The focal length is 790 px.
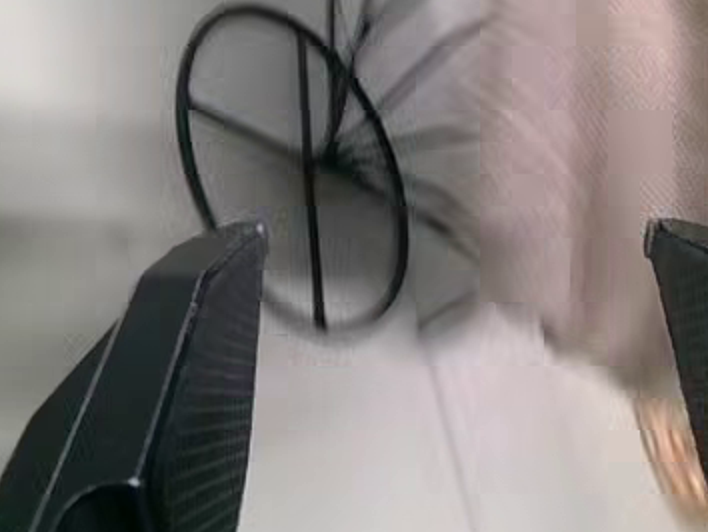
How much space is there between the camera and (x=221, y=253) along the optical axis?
0.08 m

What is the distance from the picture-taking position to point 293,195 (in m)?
0.27

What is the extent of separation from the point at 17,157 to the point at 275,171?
0.10m

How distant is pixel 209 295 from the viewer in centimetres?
7.6

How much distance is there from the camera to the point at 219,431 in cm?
7.7

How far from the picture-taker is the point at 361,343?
0.28 metres

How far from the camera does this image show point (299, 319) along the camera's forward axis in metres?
0.26

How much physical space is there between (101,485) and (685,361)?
0.07 meters

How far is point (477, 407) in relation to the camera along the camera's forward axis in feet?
1.08

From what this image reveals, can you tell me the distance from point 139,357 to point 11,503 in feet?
0.05

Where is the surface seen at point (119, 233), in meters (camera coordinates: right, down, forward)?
(-0.061, -0.009, 0.205)

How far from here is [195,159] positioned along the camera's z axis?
23.7cm

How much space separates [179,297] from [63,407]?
15 millimetres

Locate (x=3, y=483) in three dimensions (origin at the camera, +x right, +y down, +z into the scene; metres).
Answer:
(-0.027, 0.017, 0.061)

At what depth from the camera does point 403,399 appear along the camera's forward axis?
0.953ft

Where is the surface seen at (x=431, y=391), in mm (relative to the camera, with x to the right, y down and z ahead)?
(29, 47, 307)

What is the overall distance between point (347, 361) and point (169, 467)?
0.675 ft
